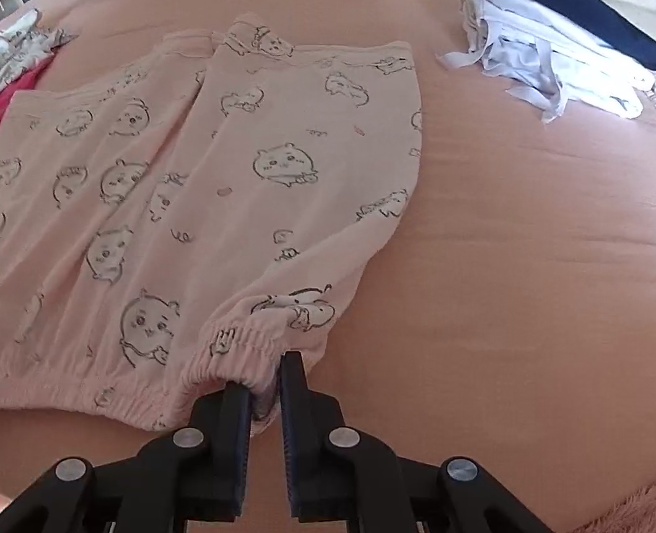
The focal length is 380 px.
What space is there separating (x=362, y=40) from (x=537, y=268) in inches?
11.50

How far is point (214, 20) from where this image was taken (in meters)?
0.410

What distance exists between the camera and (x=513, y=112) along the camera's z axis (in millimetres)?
278

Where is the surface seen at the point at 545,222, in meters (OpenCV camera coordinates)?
(0.140, -0.027, 0.215)

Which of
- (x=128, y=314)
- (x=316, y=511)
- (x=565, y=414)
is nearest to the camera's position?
(x=316, y=511)

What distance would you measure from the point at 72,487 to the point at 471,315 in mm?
180

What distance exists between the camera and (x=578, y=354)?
168mm

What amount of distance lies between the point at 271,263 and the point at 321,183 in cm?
6.4

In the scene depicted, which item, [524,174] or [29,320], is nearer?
[29,320]

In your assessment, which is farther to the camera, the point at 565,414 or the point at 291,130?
the point at 291,130

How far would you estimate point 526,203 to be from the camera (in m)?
0.224

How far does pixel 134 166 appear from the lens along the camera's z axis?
237 mm

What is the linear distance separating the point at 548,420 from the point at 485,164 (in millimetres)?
168

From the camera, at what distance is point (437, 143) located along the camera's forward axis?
25.5 centimetres

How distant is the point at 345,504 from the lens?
0.067 m

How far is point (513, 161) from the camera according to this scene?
0.245m

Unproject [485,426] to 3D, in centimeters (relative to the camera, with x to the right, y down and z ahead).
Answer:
(7.4, 7.2, 15.4)

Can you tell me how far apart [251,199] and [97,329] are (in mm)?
117

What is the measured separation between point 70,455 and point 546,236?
29.6cm

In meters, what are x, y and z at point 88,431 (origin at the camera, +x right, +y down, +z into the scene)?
(-0.119, 0.086, 0.154)

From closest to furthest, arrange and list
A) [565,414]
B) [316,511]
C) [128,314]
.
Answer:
[316,511] < [565,414] < [128,314]

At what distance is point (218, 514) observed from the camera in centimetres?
6.4

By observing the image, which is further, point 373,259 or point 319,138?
point 319,138
